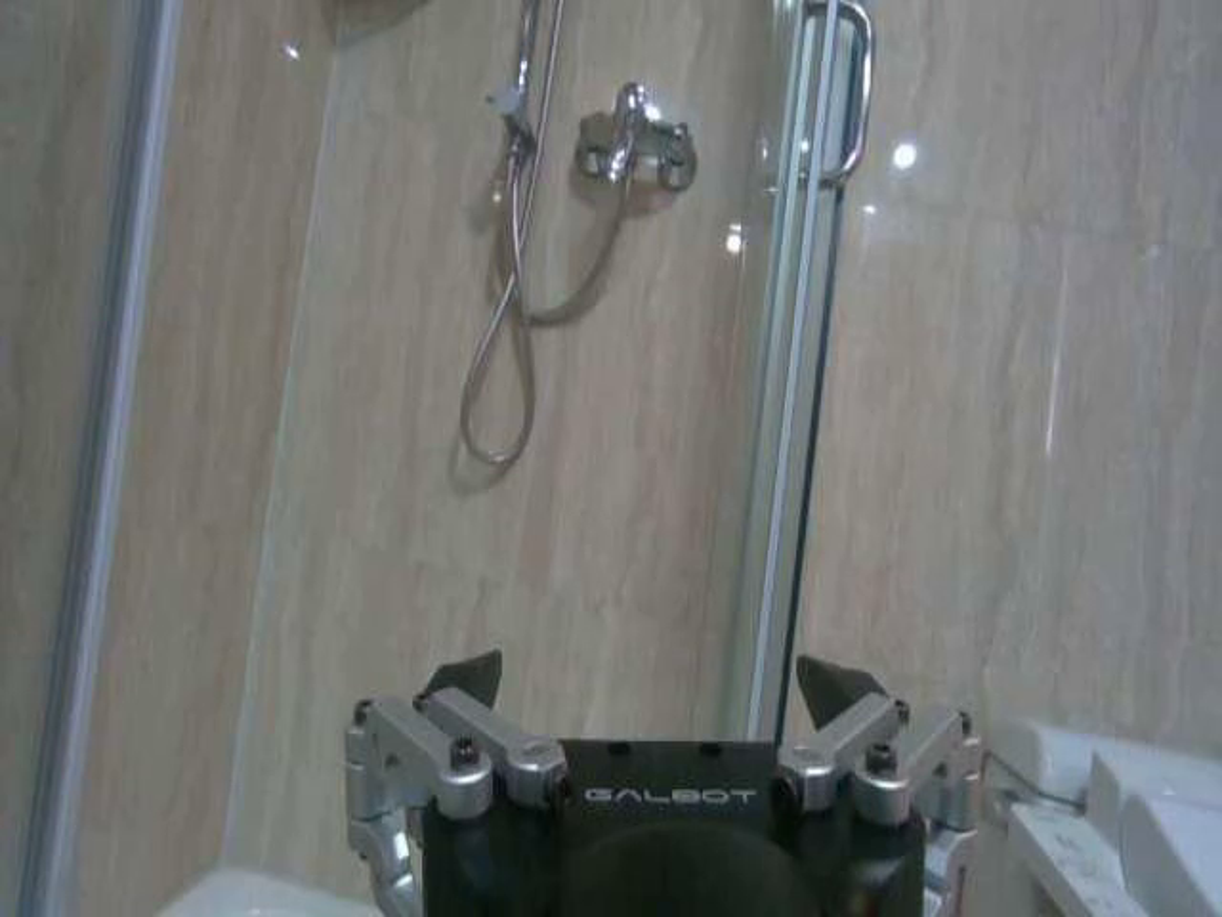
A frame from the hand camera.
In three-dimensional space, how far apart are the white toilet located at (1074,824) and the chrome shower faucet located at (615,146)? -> My estimate is 932 millimeters.
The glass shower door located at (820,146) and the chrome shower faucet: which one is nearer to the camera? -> The glass shower door is closest.
